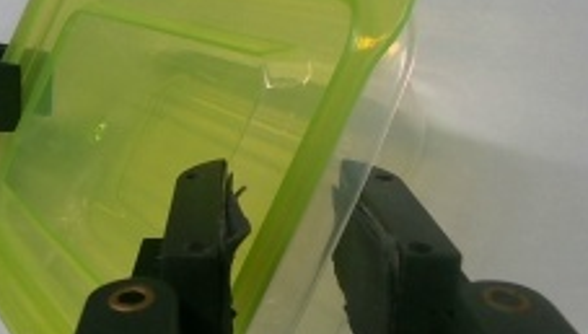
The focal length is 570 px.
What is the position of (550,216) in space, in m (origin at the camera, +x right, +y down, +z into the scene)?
(0.054, 0.011, 0.125)

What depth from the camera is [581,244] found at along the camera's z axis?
119mm

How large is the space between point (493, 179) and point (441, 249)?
0.071 m

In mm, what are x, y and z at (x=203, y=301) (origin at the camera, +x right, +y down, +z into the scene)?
(-12, 17, 70)

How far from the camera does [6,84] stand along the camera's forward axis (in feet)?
0.604

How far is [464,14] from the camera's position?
0.514 feet

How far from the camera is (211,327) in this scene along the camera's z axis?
0.233 feet

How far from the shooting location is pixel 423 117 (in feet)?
0.495

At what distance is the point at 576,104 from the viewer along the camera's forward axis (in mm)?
131

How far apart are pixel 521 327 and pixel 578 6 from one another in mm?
103

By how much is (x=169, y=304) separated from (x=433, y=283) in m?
0.031

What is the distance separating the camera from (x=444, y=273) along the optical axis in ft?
0.226

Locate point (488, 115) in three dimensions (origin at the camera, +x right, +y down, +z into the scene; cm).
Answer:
(4.6, -1.2, 14.1)

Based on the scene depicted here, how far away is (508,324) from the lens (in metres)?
0.063

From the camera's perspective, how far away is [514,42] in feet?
0.476
